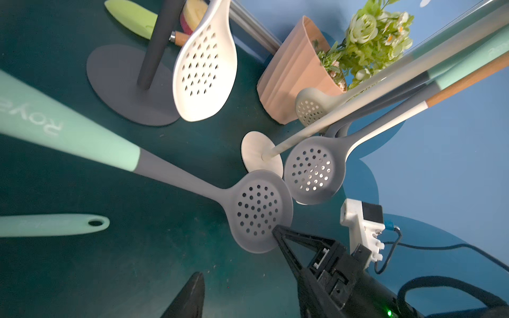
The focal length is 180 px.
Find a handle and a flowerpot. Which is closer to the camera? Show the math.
Handle: pixel (45, 224), depth ≈ 17.3 cm
Flowerpot: pixel (294, 72), depth ≈ 41.3 cm
Depths: 17.3 < 41.3
Answer: handle
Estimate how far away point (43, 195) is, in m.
0.183
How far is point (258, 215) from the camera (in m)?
0.241
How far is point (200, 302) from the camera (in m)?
0.085
